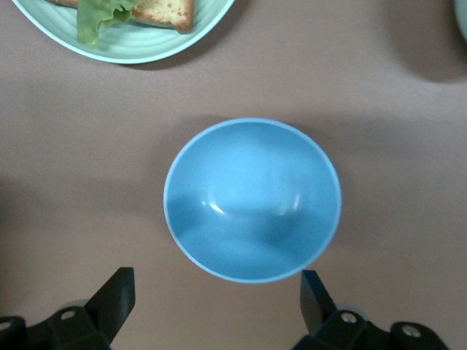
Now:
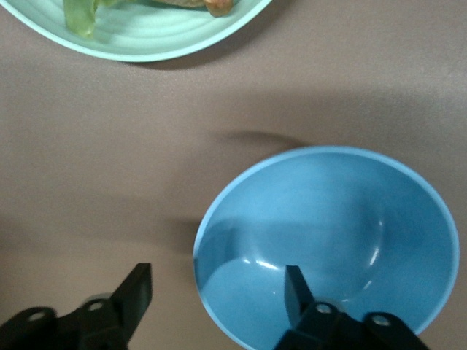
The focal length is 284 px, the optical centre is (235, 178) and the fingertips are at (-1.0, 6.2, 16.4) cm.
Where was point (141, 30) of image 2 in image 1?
[129, 42]
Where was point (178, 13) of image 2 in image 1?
[156, 31]
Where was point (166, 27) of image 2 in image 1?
[147, 40]
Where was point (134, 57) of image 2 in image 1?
[124, 60]
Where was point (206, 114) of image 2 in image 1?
[176, 103]
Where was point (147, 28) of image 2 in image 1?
[134, 41]
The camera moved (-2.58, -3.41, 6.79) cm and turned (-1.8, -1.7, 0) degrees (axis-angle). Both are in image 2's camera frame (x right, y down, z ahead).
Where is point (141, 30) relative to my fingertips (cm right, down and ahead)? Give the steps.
In image 1: (129, 42)
Lens distortion: small
Corrected for the turn = (129, 42) rotated by (1.8, 1.7, 0) degrees = (137, 32)
Shift in x = 137 - 141 = -4 px, too small to triangulate
Depth by eye ≈ 16.1 cm
Right of the camera = (x - centre x) * depth / focal length = (141 - 235) * 16.1 / 284 = -5.3 cm
Down from the camera = (y - centre y) * depth / focal length = (30 - 178) * 16.1 / 284 = -8.4 cm
Offset = (right, down, depth) - fingertips = (-5.3, -8.4, 16.1) - (-1.0, 6.2, 16.4) = (-4.3, -14.6, -0.3) cm
Is that point where the fingertips would close? no
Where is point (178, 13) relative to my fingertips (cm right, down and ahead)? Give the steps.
In image 1: (156, 31)
Lens distortion: small, but the parallax is too slight for a reliable depth
Depth by eye ≈ 15.8 cm
Right of the camera = (x - centre x) * depth / focal length = (178 - 235) * 15.8 / 284 = -3.2 cm
Down from the camera = (y - centre y) * depth / focal length = (13 - 178) * 15.8 / 284 = -9.2 cm
Offset = (right, down, depth) - fingertips = (-3.2, -9.2, 15.8) - (-1.0, 6.2, 16.4) = (-2.2, -15.4, -0.6) cm
Is that point where the fingertips would close? no
